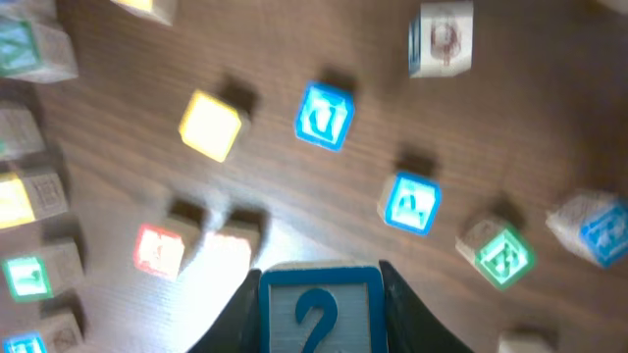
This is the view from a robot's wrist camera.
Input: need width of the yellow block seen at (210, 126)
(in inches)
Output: about 1.4 inches
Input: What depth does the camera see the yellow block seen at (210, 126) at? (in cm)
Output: about 19.8 centimeters
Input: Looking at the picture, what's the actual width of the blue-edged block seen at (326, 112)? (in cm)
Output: about 3.2 centimeters
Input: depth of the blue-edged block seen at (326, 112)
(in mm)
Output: about 194 millimeters
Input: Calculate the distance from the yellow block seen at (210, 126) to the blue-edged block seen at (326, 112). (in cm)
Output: about 7.2 centimeters
